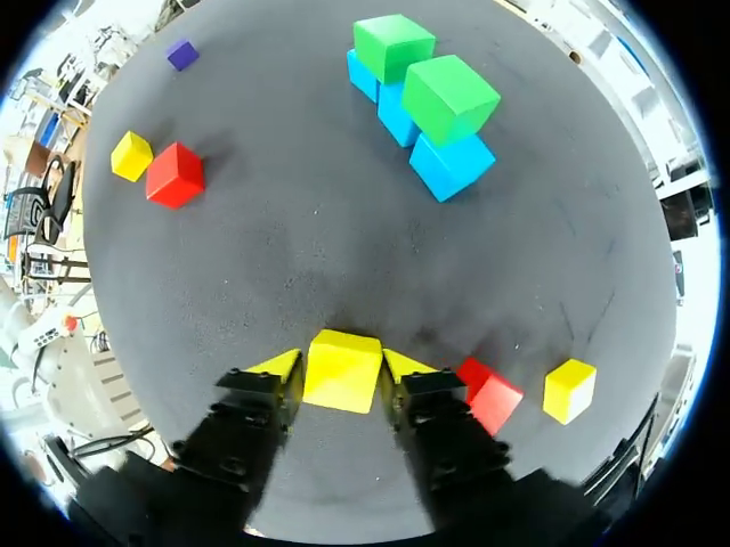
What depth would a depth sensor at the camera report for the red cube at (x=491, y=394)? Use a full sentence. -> The picture puts the red cube at (x=491, y=394) at a depth of 84mm.
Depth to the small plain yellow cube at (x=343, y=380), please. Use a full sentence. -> The small plain yellow cube at (x=343, y=380) has a depth from the camera of 92mm.
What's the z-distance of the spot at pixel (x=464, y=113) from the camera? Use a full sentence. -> The spot at pixel (x=464, y=113) appears at a camera distance of 68mm.
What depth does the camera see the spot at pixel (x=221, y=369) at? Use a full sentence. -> Judging by eye, the spot at pixel (x=221, y=369) is 126mm from the camera.
